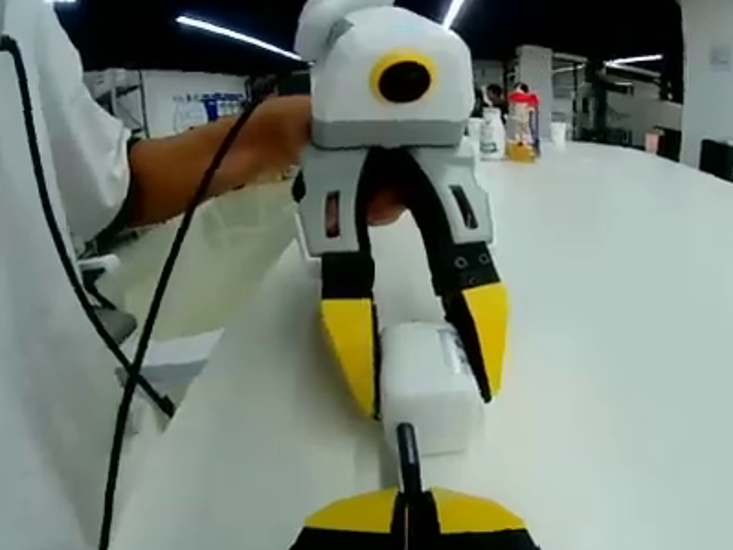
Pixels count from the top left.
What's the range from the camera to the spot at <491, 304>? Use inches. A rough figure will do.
It's roughly 6 inches from the lens.

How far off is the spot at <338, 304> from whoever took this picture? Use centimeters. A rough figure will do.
About 16 centimeters.

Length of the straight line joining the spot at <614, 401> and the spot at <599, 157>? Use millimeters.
I get 1222 millimeters.

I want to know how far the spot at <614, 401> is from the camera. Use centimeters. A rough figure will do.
I'd estimate 15 centimeters.

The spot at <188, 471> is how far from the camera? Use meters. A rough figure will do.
Estimated at 0.14 meters.

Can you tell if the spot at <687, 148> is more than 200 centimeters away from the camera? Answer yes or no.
Yes.

